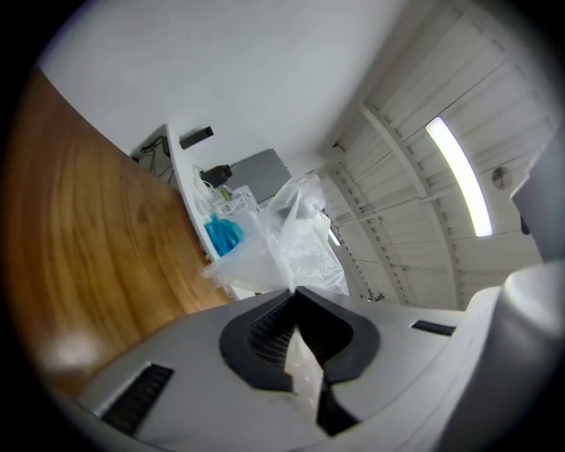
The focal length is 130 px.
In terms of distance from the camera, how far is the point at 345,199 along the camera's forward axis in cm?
234.1

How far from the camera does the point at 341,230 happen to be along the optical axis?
325.1 cm

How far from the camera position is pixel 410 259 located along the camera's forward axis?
1758mm

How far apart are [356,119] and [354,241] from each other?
2.50 m

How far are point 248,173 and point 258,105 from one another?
23.19 inches

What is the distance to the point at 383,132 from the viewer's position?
3.630 feet

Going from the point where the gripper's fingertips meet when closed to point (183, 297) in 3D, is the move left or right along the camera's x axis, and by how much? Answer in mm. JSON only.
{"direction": "left", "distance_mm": 232}

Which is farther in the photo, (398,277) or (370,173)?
(398,277)

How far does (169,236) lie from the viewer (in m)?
0.28

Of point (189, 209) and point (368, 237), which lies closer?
point (189, 209)

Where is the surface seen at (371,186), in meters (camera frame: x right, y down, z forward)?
(1.311, -0.608, 1.870)

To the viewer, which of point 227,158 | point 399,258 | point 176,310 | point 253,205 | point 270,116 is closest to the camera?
point 176,310

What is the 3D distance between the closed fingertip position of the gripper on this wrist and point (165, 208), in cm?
43.9

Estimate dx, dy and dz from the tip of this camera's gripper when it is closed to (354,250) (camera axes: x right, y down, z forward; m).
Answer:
(1.666, 0.592, 3.035)

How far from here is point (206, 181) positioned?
77.8 cm

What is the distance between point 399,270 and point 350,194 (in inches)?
70.26

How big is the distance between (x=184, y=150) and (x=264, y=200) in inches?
28.47

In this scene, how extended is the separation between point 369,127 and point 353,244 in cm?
251.5

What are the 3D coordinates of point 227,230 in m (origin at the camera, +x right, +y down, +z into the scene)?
(-0.288, 0.028, 0.592)

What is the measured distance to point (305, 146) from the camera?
1.53 m

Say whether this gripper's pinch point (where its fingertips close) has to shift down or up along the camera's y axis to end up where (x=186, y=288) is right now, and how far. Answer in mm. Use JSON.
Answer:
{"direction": "down", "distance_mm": 92}

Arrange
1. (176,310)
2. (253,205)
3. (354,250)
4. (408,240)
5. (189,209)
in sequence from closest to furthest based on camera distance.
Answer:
(176,310) → (189,209) → (253,205) → (408,240) → (354,250)

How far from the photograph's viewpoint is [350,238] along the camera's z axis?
308.3cm

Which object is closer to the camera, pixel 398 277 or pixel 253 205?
pixel 253 205

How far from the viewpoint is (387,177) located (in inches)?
60.31

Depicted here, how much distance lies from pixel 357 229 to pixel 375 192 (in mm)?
1021

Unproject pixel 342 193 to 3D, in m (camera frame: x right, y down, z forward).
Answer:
(1.016, -0.583, 2.345)
